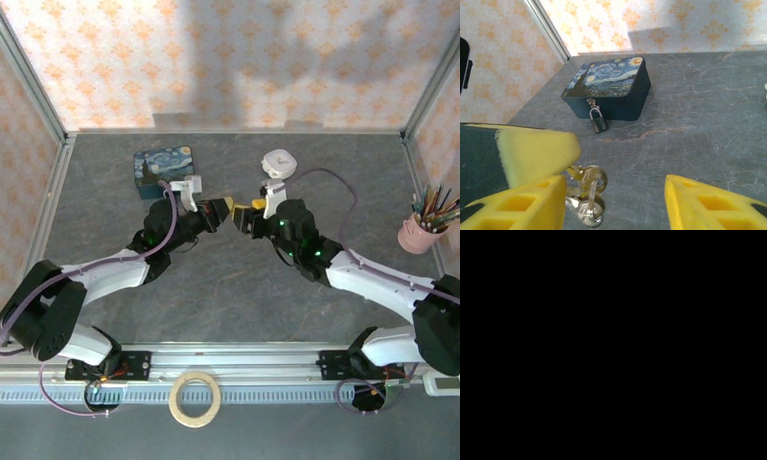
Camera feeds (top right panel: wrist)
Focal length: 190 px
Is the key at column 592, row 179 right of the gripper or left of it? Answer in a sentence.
In the photo, the key at column 592, row 179 is found to the left of the gripper.
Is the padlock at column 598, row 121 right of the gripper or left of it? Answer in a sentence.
In the photo, the padlock at column 598, row 121 is found to the left of the gripper.
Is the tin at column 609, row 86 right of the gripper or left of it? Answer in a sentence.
In the photo, the tin at column 609, row 86 is found to the left of the gripper.
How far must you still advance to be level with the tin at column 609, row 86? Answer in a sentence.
Moving straight along its axis, the tool tip reaches the level of the tin at column 609, row 86 after 29.8 centimeters.
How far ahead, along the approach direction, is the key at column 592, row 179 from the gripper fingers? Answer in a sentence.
The approach depth from the fingertips to the key at column 592, row 179 is about 1.4 centimeters.
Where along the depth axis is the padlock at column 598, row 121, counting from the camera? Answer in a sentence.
Along the camera's viewing axis, the padlock at column 598, row 121 is 39.7 centimeters out.
